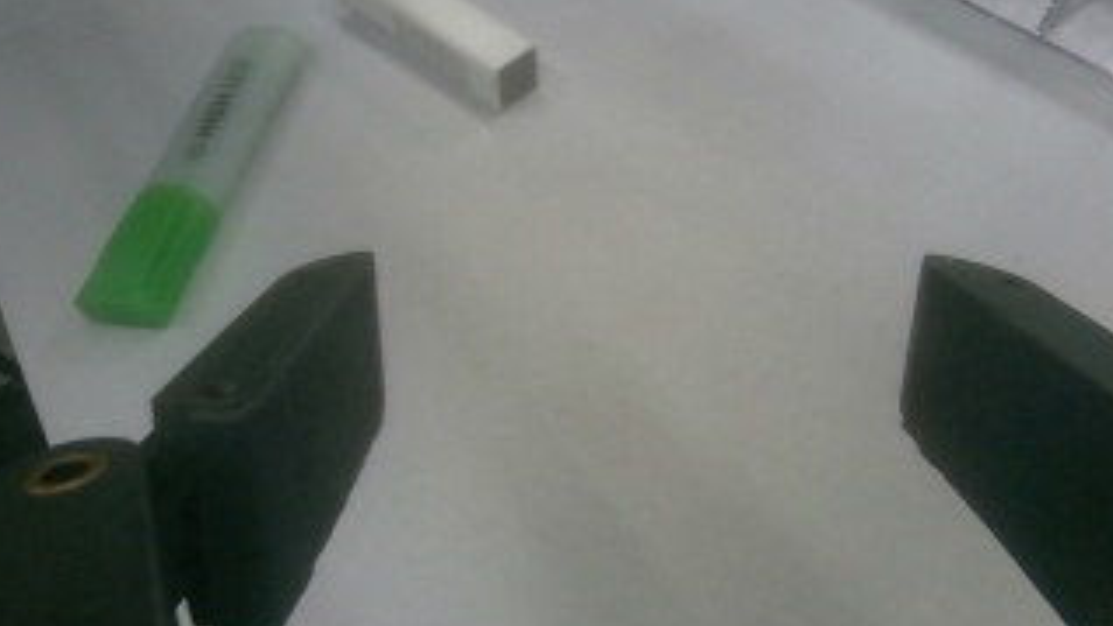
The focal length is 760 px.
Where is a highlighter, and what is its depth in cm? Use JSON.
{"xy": [134, 288], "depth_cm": 20.5}
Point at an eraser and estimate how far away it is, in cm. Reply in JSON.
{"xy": [477, 50], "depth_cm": 24.7}
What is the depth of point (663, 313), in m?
0.206
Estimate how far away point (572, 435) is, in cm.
18.6
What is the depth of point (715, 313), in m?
0.205
